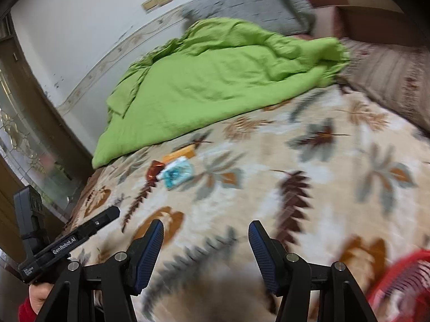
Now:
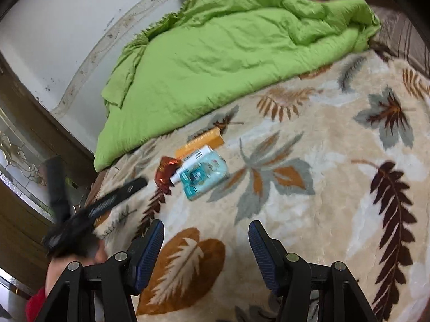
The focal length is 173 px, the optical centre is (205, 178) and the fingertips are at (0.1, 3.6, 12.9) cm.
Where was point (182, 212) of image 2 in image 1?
[162, 197]
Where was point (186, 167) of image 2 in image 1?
[168, 168]
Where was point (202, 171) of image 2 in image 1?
[178, 172]
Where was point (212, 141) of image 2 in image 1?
[188, 153]
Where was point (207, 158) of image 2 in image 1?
[182, 164]
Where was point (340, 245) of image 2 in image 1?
[249, 216]
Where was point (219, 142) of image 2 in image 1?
[192, 154]
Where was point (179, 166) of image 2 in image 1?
[164, 168]
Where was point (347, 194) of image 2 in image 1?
[261, 189]
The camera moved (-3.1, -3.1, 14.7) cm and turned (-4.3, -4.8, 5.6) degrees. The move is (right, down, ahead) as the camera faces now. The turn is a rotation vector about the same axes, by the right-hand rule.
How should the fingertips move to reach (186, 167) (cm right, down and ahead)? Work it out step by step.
Match in image 1: (168, 168)
Lens distortion: small
With the camera's turn undone = (168, 168) rotated by (4.3, 4.8, -5.6) degrees = (181, 158)
Shift in y = 158 - 167 = -9 px, too small to triangulate
Depth: about 30.8 cm
Right of the camera = (x - centre x) * depth / focal length = (186 - 205) * 30.8 / 173 = -3.4 cm
Down from the camera = (y - centre y) * depth / focal length = (167 - 178) * 30.8 / 173 = -2.0 cm
From the fingertips = (right, down, depth) - fingertips = (-3.4, -2.0, 30.8) - (0.1, 3.6, 12.9) = (-3.5, -5.6, 17.9) cm
Between the fingers? no
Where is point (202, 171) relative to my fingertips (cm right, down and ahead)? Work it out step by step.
Match in image 1: (178, 172)
Lens distortion: too large to triangulate
Depth: about 27.6 cm
Right of the camera = (x - centre x) * depth / focal length = (202 - 205) * 27.6 / 173 = -0.5 cm
Down from the camera = (y - centre y) * depth / focal length = (171 - 178) * 27.6 / 173 = -1.1 cm
From the fingertips = (right, down, depth) - fingertips = (-0.5, -1.1, 27.6) - (0.1, 3.6, 12.9) = (-0.6, -4.7, 14.7) cm
Between the fingers? no
